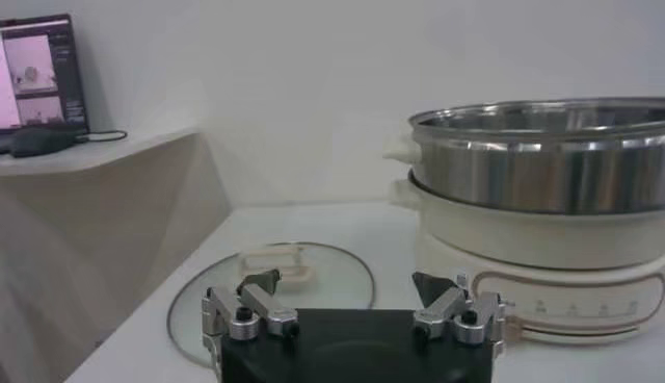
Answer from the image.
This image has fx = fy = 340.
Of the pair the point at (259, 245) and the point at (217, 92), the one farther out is the point at (217, 92).
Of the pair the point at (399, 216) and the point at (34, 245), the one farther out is the point at (34, 245).
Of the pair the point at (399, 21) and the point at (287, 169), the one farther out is the point at (287, 169).
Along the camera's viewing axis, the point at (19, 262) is 0.984 m out.
